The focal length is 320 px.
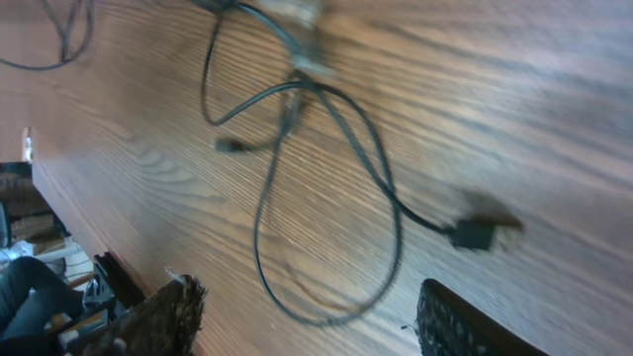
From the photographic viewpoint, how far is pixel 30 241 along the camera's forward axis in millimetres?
3206

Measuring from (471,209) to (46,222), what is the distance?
428.1cm

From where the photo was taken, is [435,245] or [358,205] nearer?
[435,245]

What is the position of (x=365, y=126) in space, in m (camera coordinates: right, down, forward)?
(0.032, -0.031, 0.198)

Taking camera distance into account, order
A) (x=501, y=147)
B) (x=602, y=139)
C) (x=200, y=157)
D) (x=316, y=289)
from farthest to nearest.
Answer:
(x=200, y=157)
(x=316, y=289)
(x=501, y=147)
(x=602, y=139)

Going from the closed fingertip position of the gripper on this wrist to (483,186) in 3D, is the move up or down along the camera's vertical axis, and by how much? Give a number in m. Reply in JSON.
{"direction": "up", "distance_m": 0.030}

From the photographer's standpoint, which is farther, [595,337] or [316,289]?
[316,289]

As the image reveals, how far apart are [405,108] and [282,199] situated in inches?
4.57

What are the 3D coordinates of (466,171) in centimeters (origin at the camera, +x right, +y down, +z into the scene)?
(7.9, -0.3, 16.6)

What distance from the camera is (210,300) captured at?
0.329 m

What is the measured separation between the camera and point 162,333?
0.070m

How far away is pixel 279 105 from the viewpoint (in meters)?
0.239

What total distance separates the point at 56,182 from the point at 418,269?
70.0 centimetres

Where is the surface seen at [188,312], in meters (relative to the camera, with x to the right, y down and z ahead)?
(-0.033, 0.036, 0.084)

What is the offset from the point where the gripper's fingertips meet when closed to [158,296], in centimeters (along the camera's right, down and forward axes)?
(-3.8, -0.6, -1.7)

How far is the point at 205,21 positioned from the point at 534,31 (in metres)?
0.248

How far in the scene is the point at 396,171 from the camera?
0.190 metres

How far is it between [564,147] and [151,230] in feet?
1.326

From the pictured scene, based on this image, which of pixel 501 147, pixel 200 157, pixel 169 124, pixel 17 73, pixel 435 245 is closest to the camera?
pixel 501 147

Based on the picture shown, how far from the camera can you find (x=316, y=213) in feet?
0.754

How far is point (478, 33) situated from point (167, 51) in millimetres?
287

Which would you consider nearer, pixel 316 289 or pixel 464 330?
pixel 464 330

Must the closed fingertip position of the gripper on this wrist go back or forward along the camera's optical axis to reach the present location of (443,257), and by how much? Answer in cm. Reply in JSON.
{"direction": "forward", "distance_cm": 8.4}

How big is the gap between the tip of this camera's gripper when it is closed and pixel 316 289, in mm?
152

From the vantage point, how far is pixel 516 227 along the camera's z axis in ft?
0.509

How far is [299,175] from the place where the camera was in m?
0.235

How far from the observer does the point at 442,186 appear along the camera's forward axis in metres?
0.174
